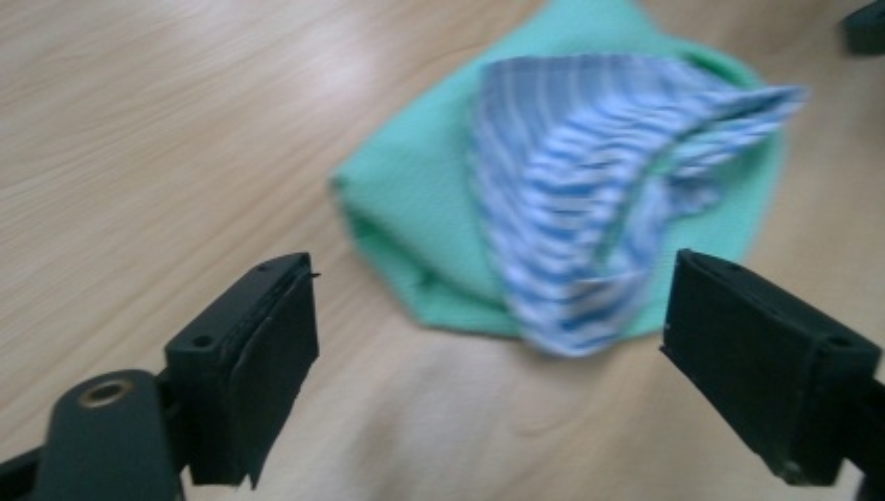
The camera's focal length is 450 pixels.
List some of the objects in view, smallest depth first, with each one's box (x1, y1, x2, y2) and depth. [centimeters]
- green cloth: [332, 0, 783, 336]; 14.4 cm
- blue striped cloth: [474, 54, 806, 357]; 16.4 cm

